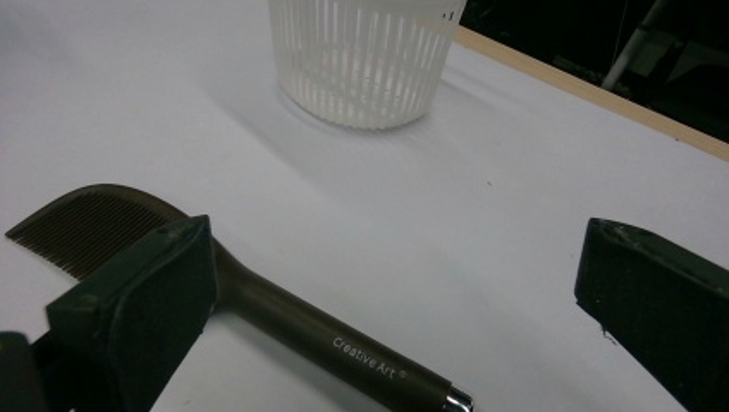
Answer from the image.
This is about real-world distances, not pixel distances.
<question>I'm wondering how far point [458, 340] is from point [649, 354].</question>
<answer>~98mm</answer>
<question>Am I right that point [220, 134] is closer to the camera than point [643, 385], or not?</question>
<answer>No.</answer>
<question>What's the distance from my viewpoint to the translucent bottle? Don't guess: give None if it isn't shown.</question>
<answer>None</answer>
